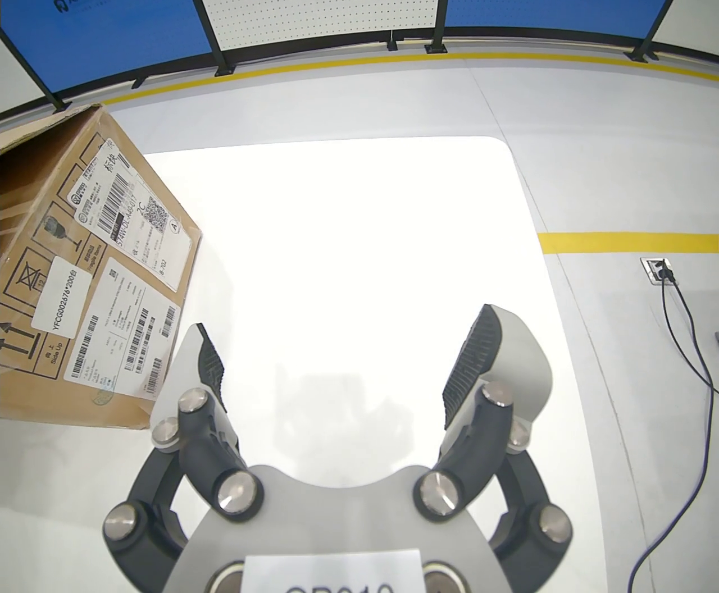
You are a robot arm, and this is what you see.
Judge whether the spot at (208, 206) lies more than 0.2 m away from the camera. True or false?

true

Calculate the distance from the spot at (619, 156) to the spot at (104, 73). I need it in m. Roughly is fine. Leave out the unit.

3.4

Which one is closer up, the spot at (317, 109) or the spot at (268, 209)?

spot at (268, 209)

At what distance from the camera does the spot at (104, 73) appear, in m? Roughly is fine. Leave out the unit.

1.8

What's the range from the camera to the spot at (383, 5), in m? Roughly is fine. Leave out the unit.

1.6

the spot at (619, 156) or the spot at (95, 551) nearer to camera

spot at (95, 551)

